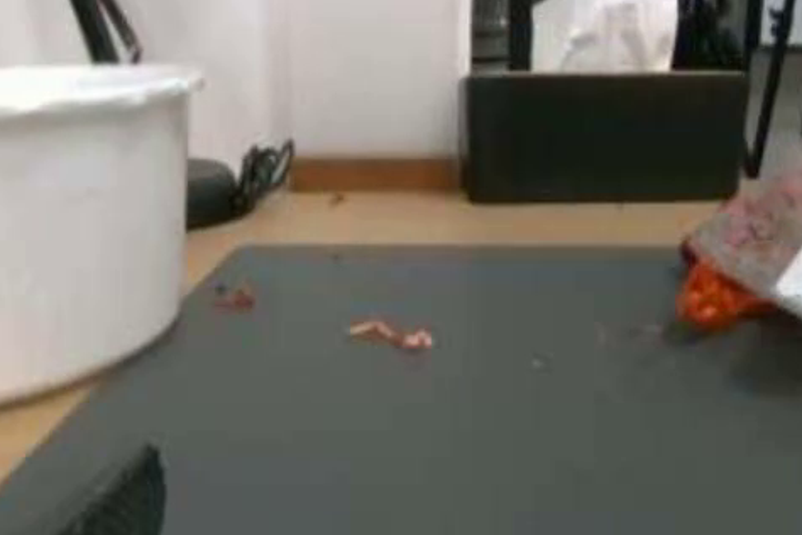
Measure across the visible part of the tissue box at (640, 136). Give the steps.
True size ≈ 23.1 cm
Endpoints: (460, 138), (743, 135)
Size in pixels = √((743 - 460)² + (138 - 135)²) = 283 px
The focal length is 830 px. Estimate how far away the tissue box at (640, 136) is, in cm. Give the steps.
Depth = focal length × true size / size in pixels = 830 × 23.1 / 283 = 67.7 cm
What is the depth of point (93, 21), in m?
0.634
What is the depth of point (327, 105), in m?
0.736
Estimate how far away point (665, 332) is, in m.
0.398
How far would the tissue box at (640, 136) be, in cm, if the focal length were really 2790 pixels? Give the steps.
Depth = focal length × true size / size in pixels = 2790 × 23.1 / 283 = 227.7 cm
